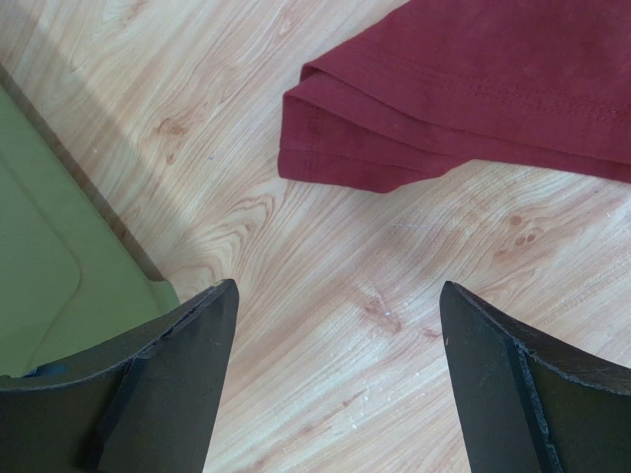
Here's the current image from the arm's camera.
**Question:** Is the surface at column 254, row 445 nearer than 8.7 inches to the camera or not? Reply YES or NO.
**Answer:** NO.

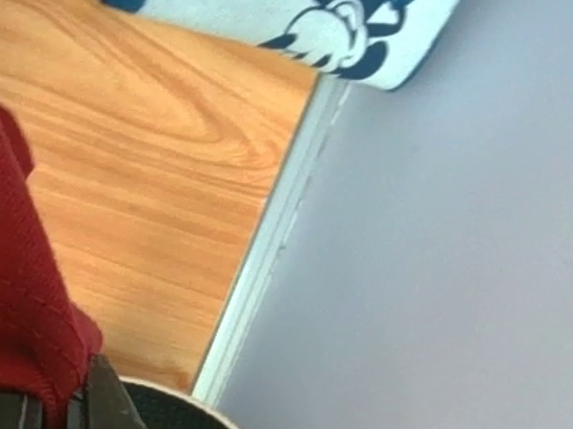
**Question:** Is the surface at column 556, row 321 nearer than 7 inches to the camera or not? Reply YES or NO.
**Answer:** NO.

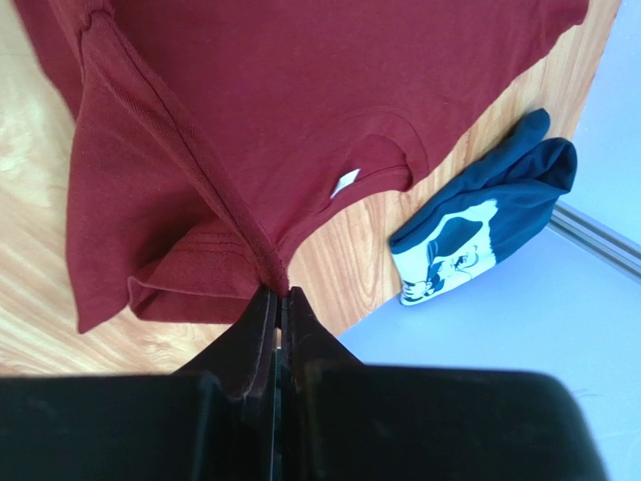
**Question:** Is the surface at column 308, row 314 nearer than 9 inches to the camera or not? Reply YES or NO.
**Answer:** YES.

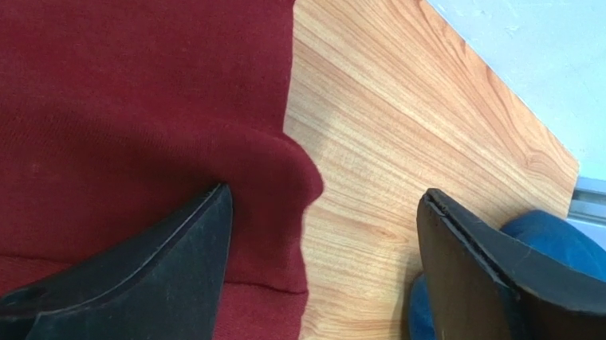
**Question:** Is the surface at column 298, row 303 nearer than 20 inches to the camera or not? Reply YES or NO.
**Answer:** YES.

